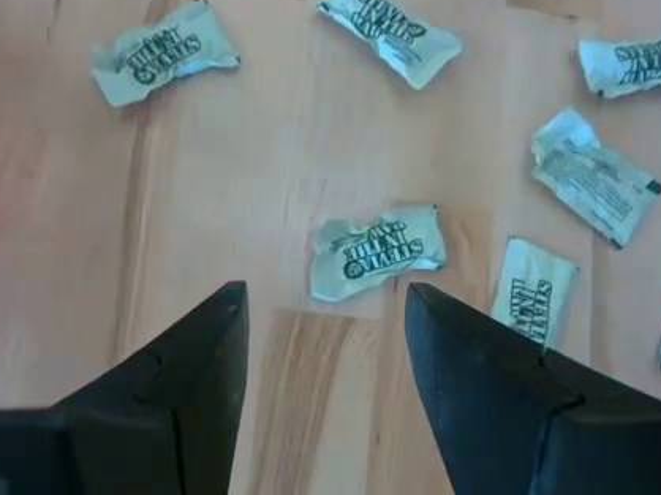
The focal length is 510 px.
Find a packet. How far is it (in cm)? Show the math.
Pixel: (378, 252)
Opposite edges: (310, 265), (443, 239)
Apparent size = sqrt((443 - 310)**2 + (265 - 239)**2) = 136 px
Real size ~ 5.3 cm
Distance from the camera = focal length * real size / apparent size = 510 * 5.3 / 136 = 19.9 cm
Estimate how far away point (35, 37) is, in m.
0.202
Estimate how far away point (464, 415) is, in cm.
8.0
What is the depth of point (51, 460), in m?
0.036
